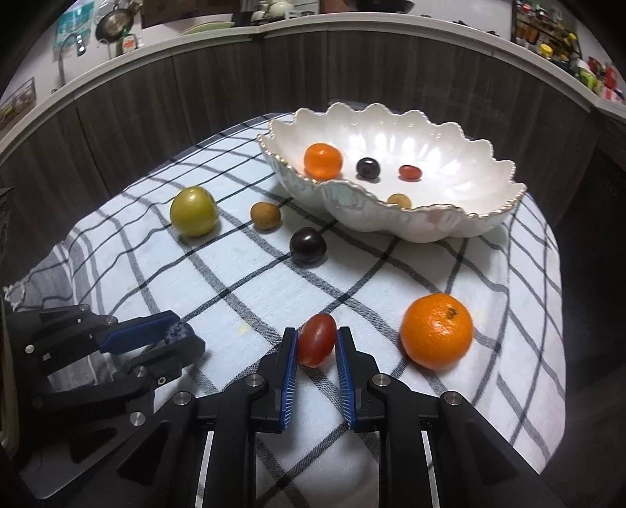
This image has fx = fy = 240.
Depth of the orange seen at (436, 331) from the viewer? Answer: 11 centimeters
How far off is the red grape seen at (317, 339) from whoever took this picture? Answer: 11 centimeters
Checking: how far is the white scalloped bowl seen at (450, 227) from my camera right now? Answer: 14 centimeters
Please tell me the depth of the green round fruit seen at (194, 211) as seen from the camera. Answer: 18 centimeters
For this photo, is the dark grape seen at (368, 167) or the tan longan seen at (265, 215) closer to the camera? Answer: The tan longan
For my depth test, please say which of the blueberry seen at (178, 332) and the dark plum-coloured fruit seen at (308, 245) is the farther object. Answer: The dark plum-coloured fruit
